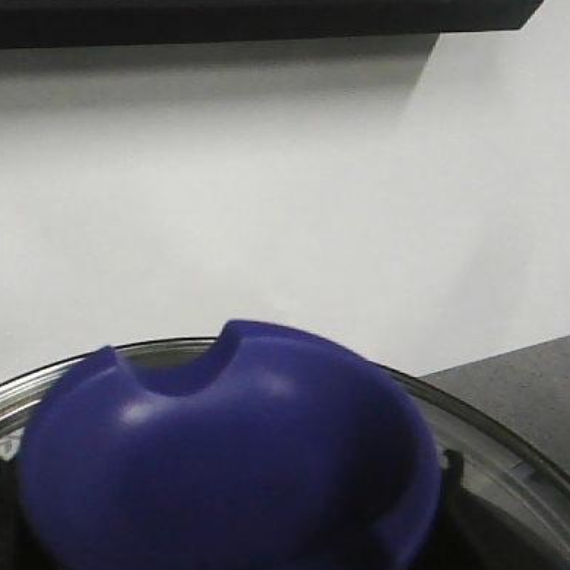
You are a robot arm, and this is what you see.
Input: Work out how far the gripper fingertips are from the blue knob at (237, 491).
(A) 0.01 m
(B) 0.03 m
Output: A
